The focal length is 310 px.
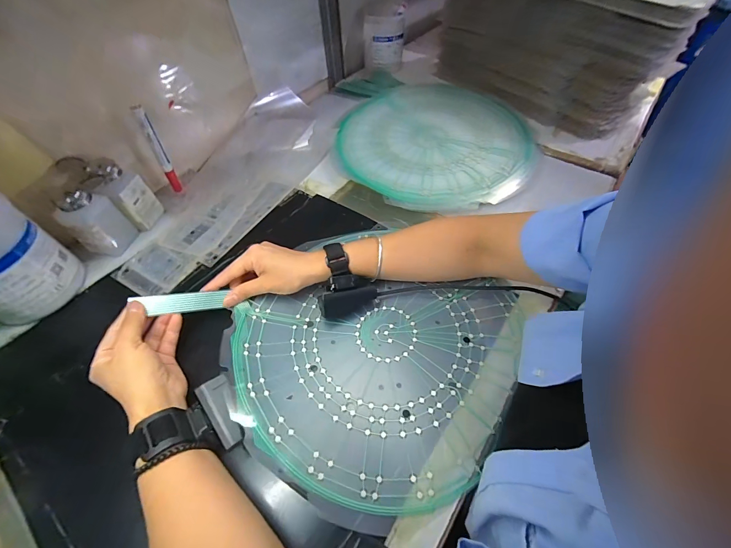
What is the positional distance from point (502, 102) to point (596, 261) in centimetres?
51.8

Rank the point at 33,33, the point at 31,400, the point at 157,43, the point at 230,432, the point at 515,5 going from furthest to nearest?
the point at 515,5, the point at 157,43, the point at 33,33, the point at 31,400, the point at 230,432

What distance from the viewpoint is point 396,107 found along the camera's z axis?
2.206 ft

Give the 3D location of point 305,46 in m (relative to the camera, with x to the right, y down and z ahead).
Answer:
(-0.130, -0.490, 0.677)

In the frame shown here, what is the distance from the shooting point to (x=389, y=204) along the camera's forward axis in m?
0.514

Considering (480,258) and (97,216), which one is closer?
(480,258)

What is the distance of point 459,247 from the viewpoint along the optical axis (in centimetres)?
38.8

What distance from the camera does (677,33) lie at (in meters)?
0.456

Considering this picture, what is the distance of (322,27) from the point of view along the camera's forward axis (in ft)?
2.251

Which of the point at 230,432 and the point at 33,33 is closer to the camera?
the point at 230,432

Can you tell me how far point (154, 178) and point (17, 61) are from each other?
0.200 m

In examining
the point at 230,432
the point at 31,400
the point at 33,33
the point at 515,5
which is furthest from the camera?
the point at 515,5

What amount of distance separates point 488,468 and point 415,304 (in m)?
0.194

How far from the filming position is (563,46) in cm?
55.4

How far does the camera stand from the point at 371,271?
40.1cm

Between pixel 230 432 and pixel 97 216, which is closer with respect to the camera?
pixel 230 432

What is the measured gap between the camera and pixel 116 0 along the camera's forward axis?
451 millimetres

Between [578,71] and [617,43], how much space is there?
60 millimetres

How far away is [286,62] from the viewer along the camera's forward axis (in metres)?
0.663

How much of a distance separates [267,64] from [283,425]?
66.0 cm

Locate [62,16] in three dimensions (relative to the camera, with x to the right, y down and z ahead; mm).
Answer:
(-420, -357, 437)

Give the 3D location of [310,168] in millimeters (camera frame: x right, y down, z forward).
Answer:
(-105, -201, 604)

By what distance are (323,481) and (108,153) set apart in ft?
1.932
